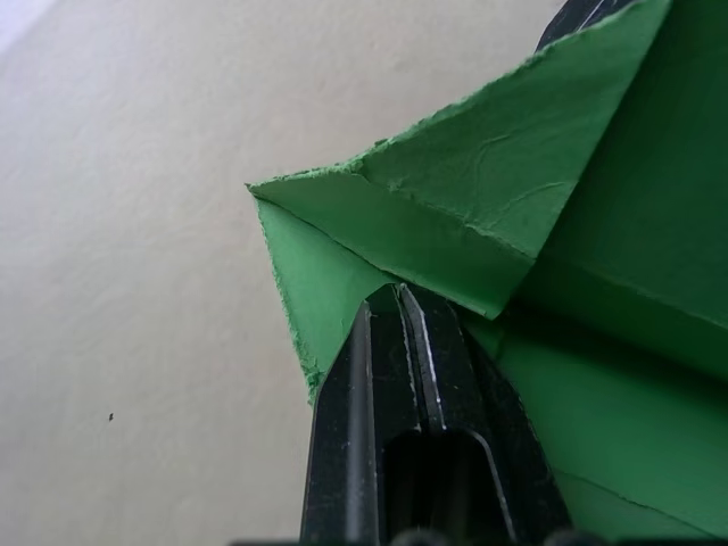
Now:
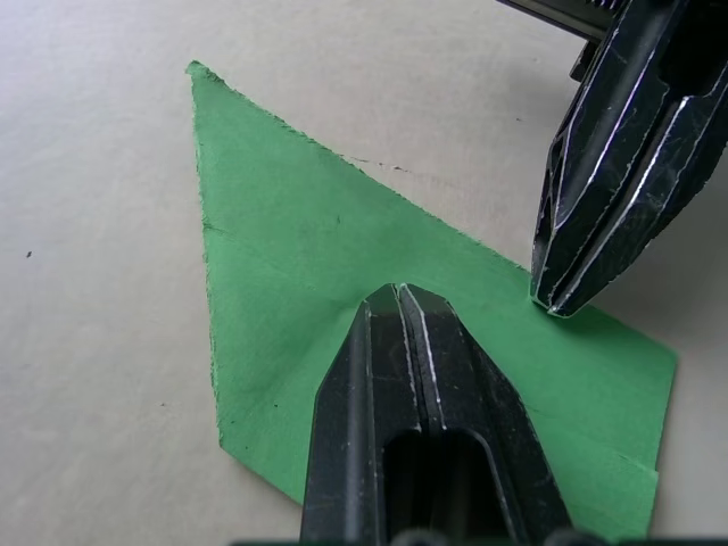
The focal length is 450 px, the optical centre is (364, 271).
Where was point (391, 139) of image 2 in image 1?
hidden
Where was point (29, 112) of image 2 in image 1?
[79, 253]
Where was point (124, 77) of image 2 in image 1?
[172, 196]
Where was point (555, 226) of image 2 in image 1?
moved
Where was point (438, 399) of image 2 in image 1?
on the gripper
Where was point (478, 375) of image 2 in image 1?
on the gripper
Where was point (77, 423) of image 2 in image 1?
out of view
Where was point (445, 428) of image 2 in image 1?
on the gripper
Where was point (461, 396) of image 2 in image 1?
on the gripper
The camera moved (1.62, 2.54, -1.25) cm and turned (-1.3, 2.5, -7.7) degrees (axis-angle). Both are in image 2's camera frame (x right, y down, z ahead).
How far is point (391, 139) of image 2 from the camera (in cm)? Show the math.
Match in image 1: hidden, so can't triangulate
Estimated depth ≈ 12.7 cm
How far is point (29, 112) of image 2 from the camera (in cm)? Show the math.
Match in image 1: (79, 253)
Lens distortion: small
Corrected for the turn = (79, 253) rotated by (1.3, -2.5, 7.7) degrees = (56, 202)
Parallax in y = 202 - 112 = 90 px
Pixels from centre = 202 - 271 = -69 px
Depth = (focal length * move down - pixels from centre * move ahead) / parallax = (450 * 2.54 - (-69) * (-1.25)) / 90 = (1143 - 86.25) / 90 = 1056.75 / 90 = 11.7 cm
